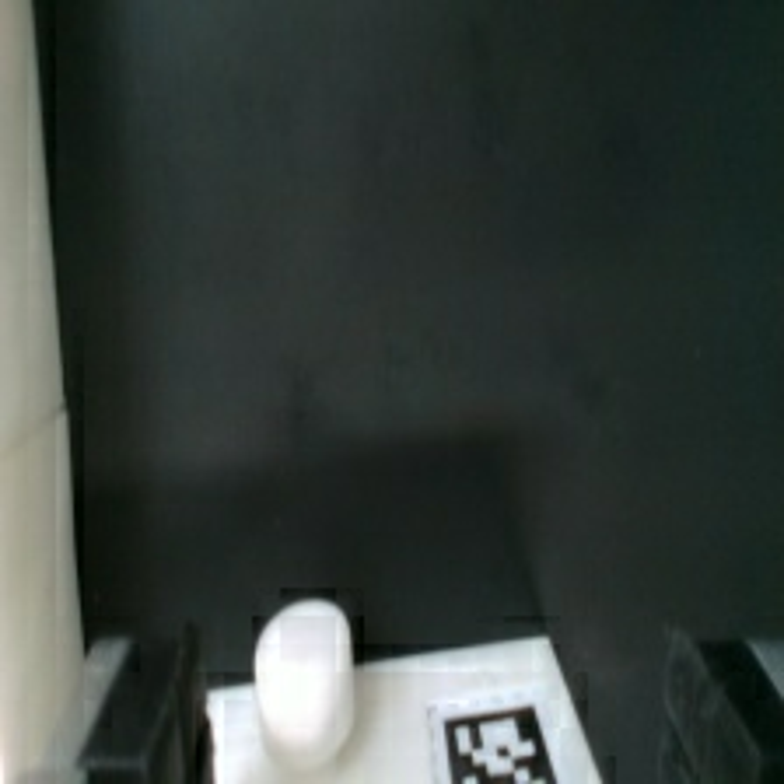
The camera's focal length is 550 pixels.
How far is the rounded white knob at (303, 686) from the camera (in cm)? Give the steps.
Actual size ≈ 1.8 cm
Edges: (257, 686), (351, 686)
Size in the image = 351 − 257 = 94 px
Distance from the camera = focal length × actual size ÷ size in the image = 550 × 1.8 ÷ 94 = 10.5 cm
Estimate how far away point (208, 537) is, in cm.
12.9
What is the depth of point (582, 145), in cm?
11.8
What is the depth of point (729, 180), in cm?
12.0
